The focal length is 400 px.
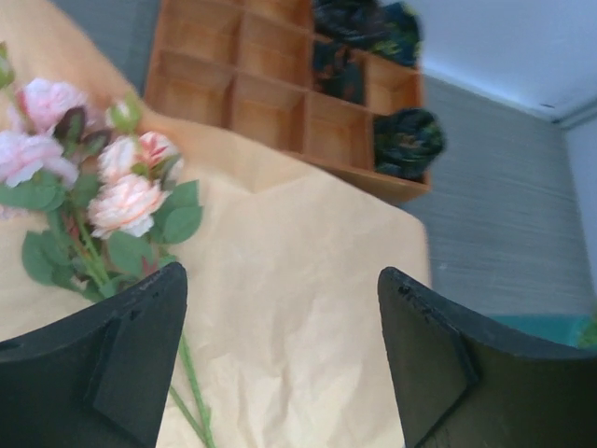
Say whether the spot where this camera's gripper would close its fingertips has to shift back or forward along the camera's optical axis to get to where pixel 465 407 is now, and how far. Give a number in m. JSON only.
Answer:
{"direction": "back", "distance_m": 0.073}

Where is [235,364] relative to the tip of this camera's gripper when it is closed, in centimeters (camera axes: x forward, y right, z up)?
(23.4, -5.4, -11.6)

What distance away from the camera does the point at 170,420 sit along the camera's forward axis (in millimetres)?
347

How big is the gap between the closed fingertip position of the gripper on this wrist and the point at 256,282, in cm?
27.0

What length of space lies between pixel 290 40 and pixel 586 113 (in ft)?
1.952

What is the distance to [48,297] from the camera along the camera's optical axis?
0.335 meters

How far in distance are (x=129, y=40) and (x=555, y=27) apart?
57.6 cm

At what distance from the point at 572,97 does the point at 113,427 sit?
87.8 centimetres

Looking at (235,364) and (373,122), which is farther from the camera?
(373,122)

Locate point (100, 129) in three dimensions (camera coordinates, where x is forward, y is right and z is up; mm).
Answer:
(344, -173, 82)

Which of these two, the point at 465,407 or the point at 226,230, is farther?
the point at 226,230

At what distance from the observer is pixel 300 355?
1.307ft

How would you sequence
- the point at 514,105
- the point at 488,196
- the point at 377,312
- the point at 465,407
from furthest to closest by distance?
the point at 514,105, the point at 488,196, the point at 377,312, the point at 465,407

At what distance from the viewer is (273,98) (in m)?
0.466

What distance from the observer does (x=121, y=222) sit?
323 mm

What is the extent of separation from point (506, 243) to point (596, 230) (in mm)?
224

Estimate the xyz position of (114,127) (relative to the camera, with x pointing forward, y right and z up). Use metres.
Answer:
(0.347, -0.161, 0.085)

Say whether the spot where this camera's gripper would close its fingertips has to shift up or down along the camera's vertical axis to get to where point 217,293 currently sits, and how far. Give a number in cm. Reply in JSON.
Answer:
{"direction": "down", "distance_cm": 5.0}

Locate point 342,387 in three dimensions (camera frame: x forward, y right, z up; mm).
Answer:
(394, 43, -160)

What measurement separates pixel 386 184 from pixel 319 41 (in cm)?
18.9

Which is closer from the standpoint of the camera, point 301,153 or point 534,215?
point 301,153

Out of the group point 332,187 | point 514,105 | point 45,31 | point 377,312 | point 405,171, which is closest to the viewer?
point 45,31

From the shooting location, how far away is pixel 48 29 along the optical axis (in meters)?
0.328

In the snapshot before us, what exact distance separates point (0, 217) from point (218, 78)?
0.250 m

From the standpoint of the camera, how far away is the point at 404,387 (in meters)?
0.116

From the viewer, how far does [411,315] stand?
10.8cm

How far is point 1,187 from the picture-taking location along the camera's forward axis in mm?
300
